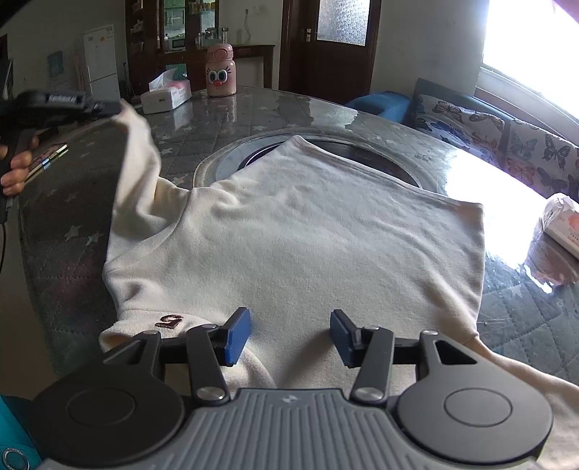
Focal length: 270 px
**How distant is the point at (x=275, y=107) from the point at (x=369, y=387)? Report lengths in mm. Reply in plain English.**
approx 596 mm

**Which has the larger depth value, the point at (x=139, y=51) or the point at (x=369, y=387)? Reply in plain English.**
I think the point at (x=139, y=51).

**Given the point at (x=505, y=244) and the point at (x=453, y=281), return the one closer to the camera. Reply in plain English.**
The point at (x=453, y=281) is nearer.

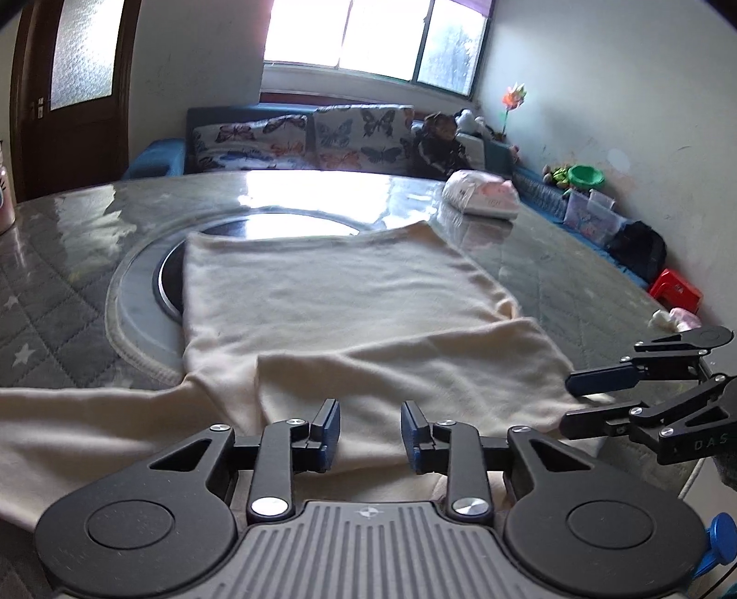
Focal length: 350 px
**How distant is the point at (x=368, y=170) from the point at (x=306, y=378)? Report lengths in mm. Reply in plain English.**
approx 1868 mm

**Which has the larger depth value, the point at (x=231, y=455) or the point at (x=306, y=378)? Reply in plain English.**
I think the point at (x=306, y=378).

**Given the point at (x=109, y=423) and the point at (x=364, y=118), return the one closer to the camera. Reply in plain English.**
The point at (x=109, y=423) is nearer.

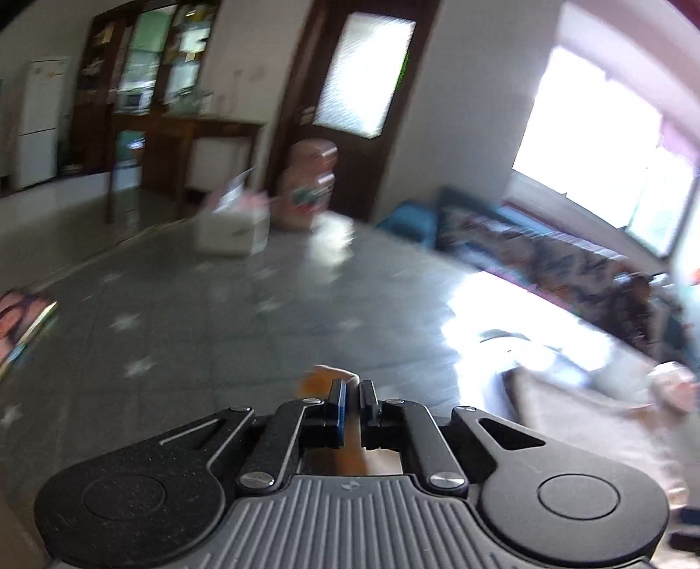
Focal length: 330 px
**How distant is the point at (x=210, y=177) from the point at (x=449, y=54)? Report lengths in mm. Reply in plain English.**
approx 1892 mm

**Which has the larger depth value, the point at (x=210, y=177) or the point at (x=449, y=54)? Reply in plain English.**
I think the point at (x=210, y=177).

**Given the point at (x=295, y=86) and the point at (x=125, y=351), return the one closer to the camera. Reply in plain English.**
The point at (x=125, y=351) is nearer.

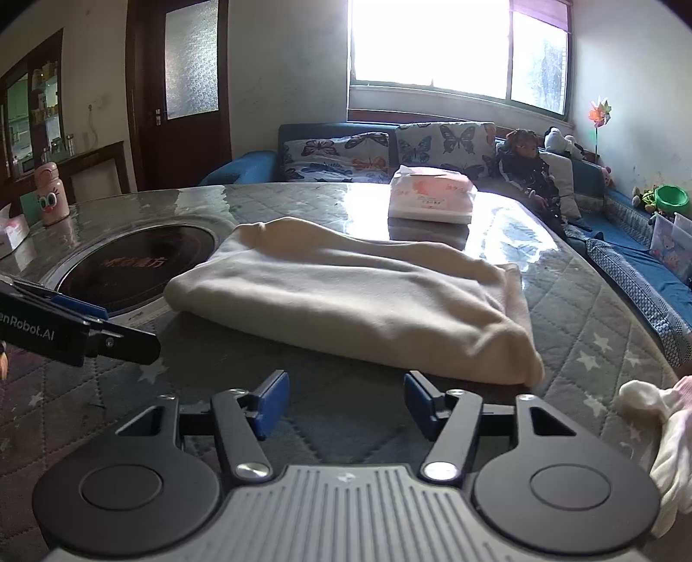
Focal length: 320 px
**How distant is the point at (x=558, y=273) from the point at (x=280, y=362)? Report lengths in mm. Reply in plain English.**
approx 326 mm

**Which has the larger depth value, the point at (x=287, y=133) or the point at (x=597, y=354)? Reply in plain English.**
I think the point at (x=287, y=133).

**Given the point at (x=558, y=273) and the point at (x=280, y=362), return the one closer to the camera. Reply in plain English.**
The point at (x=280, y=362) is nearer.

